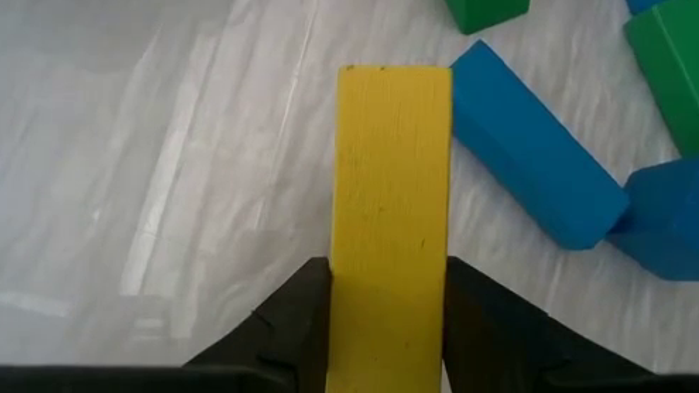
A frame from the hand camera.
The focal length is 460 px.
- Can you tell me which is farther away, pixel [295, 378] or pixel [520, 58]?
- pixel [520, 58]
- Can you tell me which is farther away, pixel [694, 290] or the yellow bar seen at [391, 235]?
- pixel [694, 290]
- Can you tell me which is farther away, pixel [585, 178] or pixel [3, 135]?
- pixel [585, 178]
- Depth estimate for pixel [329, 313], please.
- 9.5 cm
- What's the camera depth reading for pixel [425, 130]?
- 9.7 cm
